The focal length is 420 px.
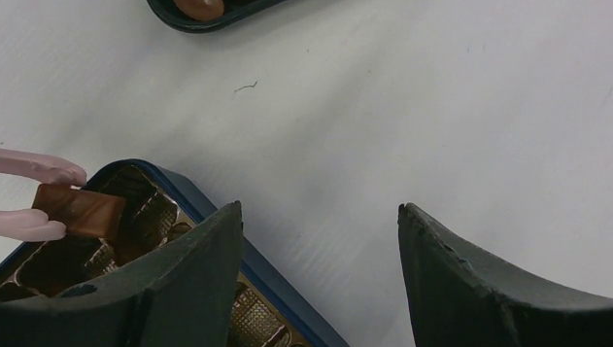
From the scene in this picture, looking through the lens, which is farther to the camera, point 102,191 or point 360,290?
point 360,290

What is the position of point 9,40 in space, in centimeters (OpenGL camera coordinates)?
(-21.2, 9.5, -30.3)

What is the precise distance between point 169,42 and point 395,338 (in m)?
0.25

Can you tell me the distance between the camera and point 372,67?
0.28 meters

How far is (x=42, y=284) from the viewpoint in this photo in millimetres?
239

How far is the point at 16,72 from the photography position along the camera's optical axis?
30.0 cm

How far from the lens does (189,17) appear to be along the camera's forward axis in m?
0.28

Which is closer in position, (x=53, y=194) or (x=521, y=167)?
(x=53, y=194)

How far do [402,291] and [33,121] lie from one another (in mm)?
272

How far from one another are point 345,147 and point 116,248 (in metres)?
0.15

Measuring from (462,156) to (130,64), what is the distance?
23.4 centimetres

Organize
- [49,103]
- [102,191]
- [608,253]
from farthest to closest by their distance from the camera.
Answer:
[49,103] > [608,253] > [102,191]

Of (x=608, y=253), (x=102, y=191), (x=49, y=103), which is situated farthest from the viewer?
(x=49, y=103)

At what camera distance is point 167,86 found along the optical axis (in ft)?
0.95

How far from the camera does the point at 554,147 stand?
0.27m

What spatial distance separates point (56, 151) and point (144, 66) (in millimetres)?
82

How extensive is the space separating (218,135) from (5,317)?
24.4 centimetres

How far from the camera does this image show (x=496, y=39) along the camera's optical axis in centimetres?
27.8

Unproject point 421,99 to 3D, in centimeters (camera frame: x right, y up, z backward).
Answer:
(7.7, 4.9, -27.6)

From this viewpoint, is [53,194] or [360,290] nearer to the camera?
[53,194]

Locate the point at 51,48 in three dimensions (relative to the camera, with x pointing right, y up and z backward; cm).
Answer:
(-18.0, 8.9, -30.0)

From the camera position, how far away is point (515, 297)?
0.07 metres

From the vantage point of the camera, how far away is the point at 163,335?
7.8cm
